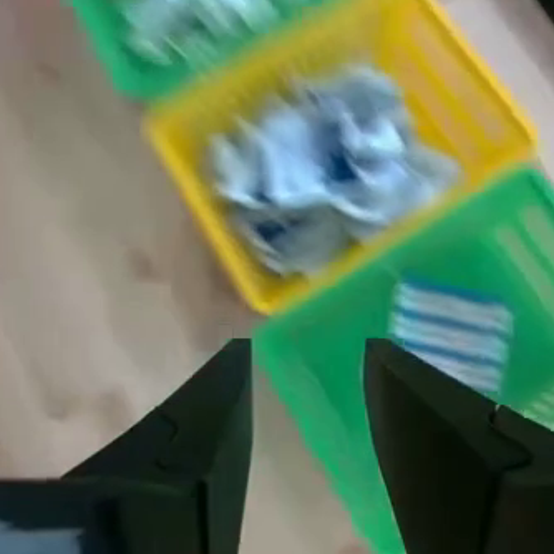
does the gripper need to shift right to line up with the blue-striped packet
yes

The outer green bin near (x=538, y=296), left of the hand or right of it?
right

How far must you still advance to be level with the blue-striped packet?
0.159 meters

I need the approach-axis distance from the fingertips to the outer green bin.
0.162 meters

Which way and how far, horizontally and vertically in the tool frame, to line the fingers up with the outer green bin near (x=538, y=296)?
0.130 meters to the right, then 0.053 meters down

